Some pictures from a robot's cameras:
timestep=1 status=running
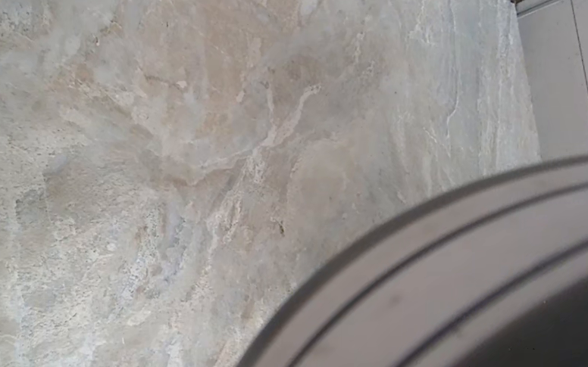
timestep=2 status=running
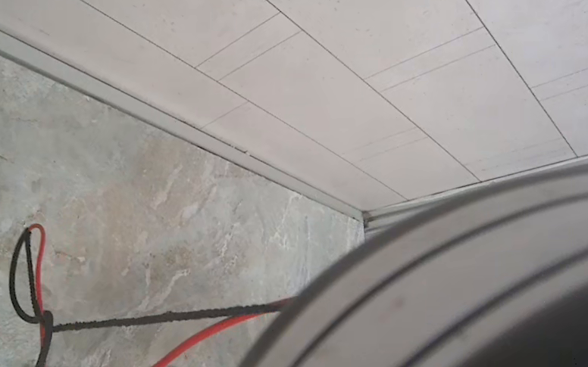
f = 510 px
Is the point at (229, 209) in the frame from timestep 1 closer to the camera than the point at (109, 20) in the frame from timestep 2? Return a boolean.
True

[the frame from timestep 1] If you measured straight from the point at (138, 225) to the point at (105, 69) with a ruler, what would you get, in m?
0.096 m

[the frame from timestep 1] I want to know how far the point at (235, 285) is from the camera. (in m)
0.357 m

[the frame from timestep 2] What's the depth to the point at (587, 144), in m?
0.834 m

